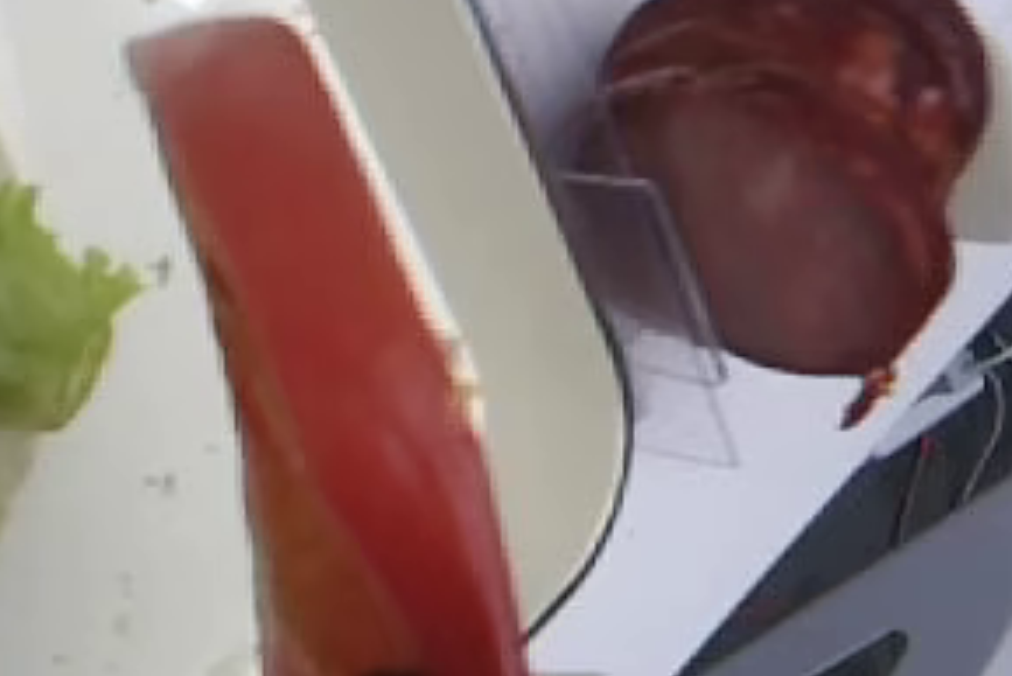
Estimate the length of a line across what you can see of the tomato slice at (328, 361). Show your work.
Actual size ≈ 4.4 cm
Opposite edges: (263, 22), (390, 675)
Apparent size = √((390 - 263)² + (675 - 22)²) = 665 px
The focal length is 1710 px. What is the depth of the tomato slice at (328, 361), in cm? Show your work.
Depth = focal length × actual size / apparent size = 1710 × 4.4 / 665 = 11.3 cm
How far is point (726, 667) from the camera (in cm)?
47.9
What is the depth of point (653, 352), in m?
0.28
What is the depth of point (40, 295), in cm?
20.1
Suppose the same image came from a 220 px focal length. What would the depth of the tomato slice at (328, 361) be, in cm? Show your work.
Depth = focal length × actual size / apparent size = 220 × 4.4 / 665 = 1.5 cm
